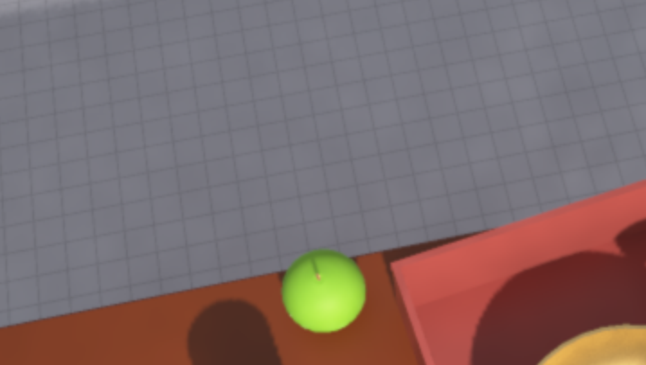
the surface at (382, 22) depth value (cm) = 179
the surface at (393, 234) vs the surface at (474, 293) nearer = surface at (474, 293)
depth at the surface at (107, 200) (cm) = 169
estimated depth of the surface at (511, 157) (cm) = 162
the surface at (438, 304) depth from viewpoint (cm) = 71
